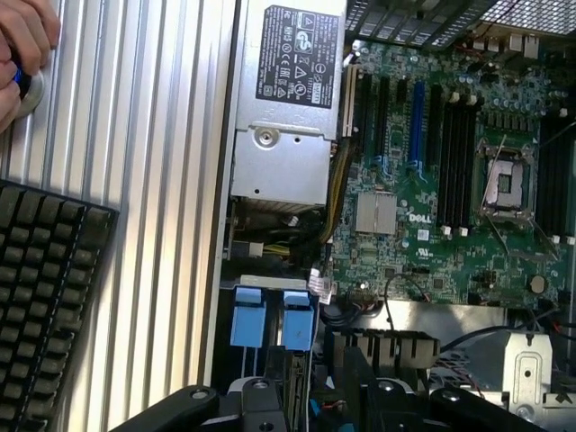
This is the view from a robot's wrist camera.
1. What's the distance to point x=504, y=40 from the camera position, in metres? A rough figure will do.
Around 0.39 m.
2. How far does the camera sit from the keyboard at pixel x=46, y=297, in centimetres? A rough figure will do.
The depth is 33 cm.
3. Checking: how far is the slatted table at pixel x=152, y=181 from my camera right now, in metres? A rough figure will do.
Roughly 0.38 m.
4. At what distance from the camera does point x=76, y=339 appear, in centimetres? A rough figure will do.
Roughly 35 cm.
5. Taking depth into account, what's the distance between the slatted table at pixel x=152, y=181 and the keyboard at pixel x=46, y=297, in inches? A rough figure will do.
Estimated: 6 in.
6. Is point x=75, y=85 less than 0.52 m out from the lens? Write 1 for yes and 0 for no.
1
